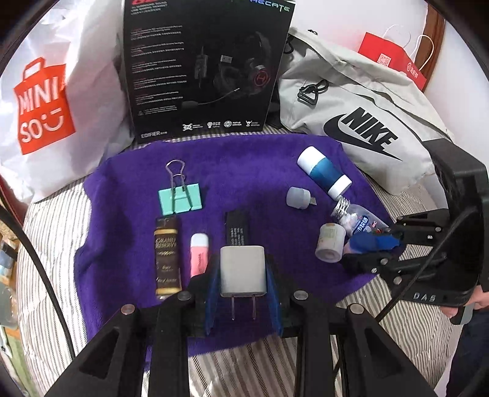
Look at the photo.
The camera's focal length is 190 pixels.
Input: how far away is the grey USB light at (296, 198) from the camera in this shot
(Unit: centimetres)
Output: 20 centimetres.
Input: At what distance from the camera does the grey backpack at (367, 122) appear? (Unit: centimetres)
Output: Roughly 22 centimetres.
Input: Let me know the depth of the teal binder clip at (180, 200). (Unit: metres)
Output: Approximately 0.18 metres.
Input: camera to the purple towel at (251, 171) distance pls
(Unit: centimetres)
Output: Roughly 23 centimetres.
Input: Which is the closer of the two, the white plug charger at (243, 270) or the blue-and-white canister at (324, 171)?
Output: The white plug charger, I think.
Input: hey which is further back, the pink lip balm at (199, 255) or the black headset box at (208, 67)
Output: The black headset box sits farther back.
